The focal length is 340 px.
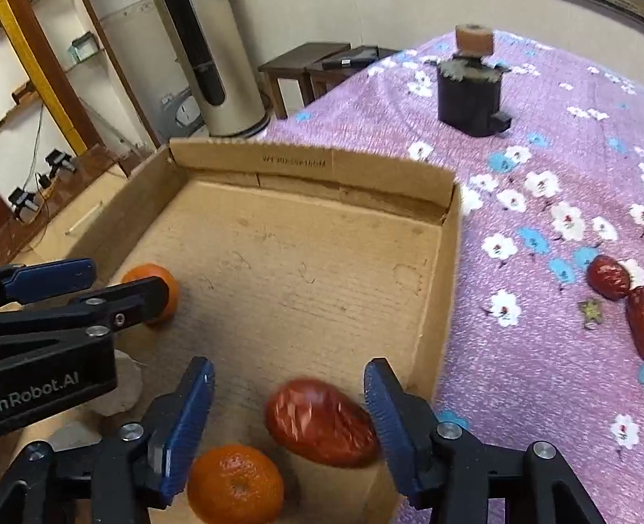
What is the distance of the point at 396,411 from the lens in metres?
0.089

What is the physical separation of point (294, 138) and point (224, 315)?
168 millimetres

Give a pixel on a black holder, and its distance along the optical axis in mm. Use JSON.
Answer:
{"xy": [470, 98], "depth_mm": 236}

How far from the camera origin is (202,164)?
0.233m

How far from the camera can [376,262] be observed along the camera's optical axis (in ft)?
0.614

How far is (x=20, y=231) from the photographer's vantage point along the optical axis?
46.00 inches

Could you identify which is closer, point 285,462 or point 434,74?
point 285,462

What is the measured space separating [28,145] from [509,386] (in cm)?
206.4

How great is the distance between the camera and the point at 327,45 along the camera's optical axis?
1362mm

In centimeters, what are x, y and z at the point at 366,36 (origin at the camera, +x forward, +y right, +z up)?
(126.2, 21.8, 97.7)

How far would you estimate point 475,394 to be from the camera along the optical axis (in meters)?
0.138

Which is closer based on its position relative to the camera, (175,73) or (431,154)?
(431,154)

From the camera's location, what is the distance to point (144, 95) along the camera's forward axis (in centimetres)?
159.2

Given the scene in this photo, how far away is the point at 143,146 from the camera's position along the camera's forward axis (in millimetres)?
1751

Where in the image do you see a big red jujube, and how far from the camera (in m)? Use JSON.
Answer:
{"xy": [322, 423], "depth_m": 0.114}

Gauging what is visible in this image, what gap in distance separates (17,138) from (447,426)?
80.55 inches

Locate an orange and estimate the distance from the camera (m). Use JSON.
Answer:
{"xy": [235, 487], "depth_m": 0.096}

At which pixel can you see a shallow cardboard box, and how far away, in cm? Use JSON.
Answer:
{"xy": [306, 165], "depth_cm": 20.7}

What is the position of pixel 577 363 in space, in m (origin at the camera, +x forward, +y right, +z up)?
(0.134, 0.131, -0.048)

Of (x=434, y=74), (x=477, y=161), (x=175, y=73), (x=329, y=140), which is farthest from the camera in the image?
(x=175, y=73)

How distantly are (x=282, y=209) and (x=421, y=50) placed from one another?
361 mm
